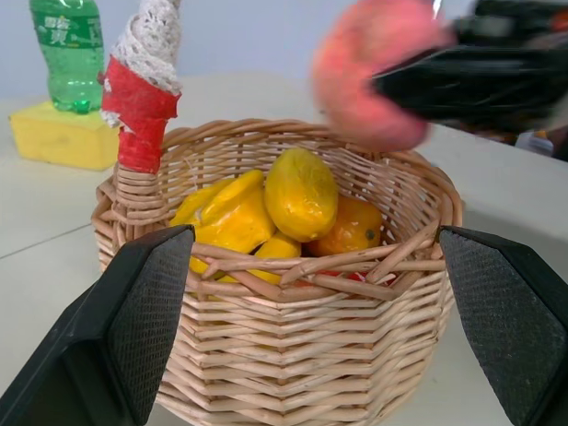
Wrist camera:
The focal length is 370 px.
> Can you tell how far the mango at 300,192 is from the camera, in meters?
Close to 0.233 m.
> How far from the surface at 302,275 is the mango at 300,192, in meters?
Best guess: 0.108 m.
> What depth does the camera see the surface at 24,262 at, in meters?
About 0.267 m from the camera.
> Farther one, the surface at 91,140 or the surface at 237,338?
It's the surface at 91,140.
> Judge whether the surface at 238,414 lies more than 0.4 m away from the camera. (Y/N)
N
> From where this photo was taken, how far away is the surface at 178,293, in meters?
It's roughly 0.090 m from the lens.
